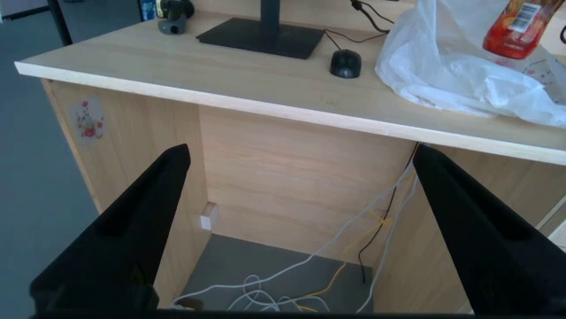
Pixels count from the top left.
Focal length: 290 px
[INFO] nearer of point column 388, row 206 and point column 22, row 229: Point column 388, row 206.
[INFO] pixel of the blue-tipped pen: Not found.
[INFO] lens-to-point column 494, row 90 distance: 34.0 centimetres.
